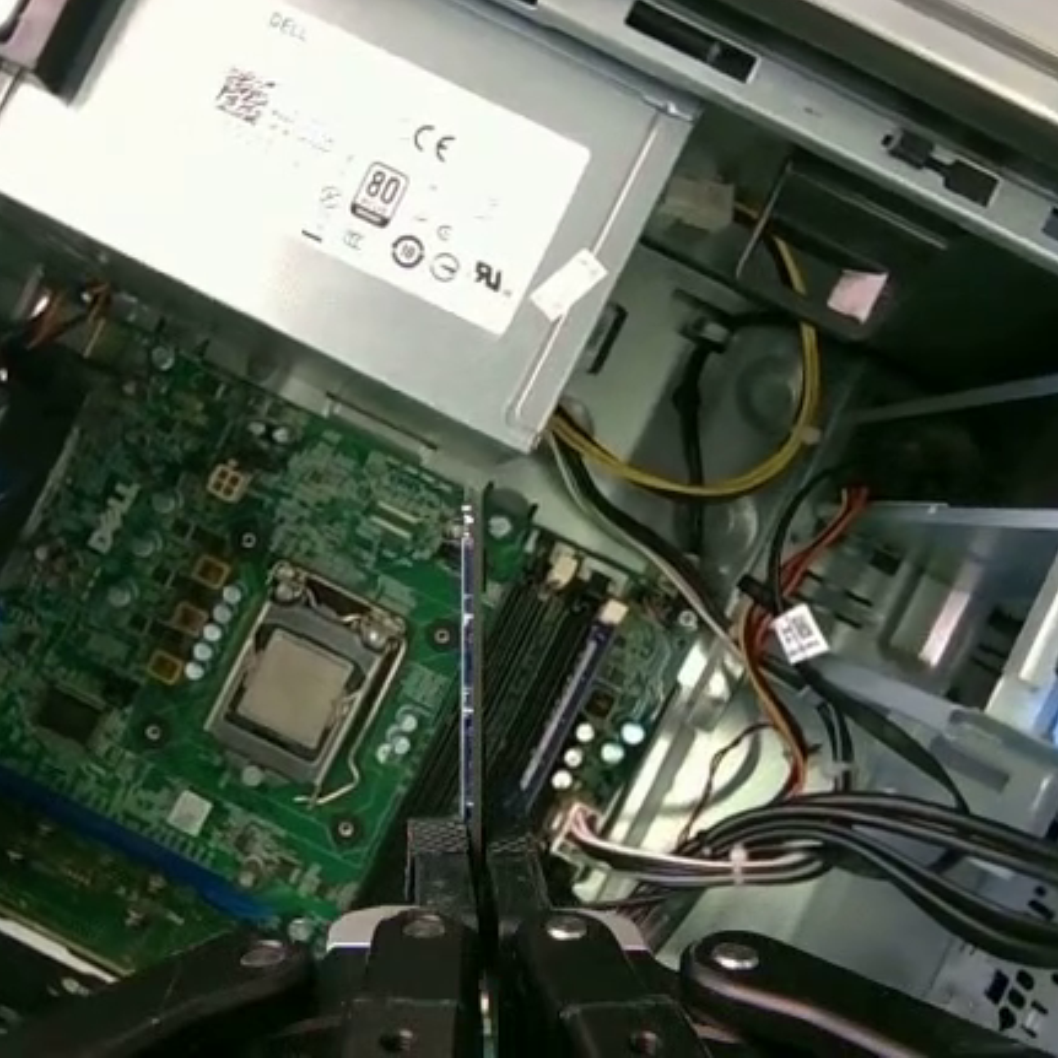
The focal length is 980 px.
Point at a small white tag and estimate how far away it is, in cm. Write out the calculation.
Position in the image: (580, 273)
Opposite edges: (540, 310), (594, 260)
Span in the image = √((594 - 540)² + (310 - 260)²) = 74 px
True span ≈ 1.5 cm
Depth = focal length · true span / span in the image = 980 · 1.5 / 74 = 19.9 cm
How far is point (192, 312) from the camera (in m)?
0.28
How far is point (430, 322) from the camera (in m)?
0.20
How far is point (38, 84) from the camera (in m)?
0.20
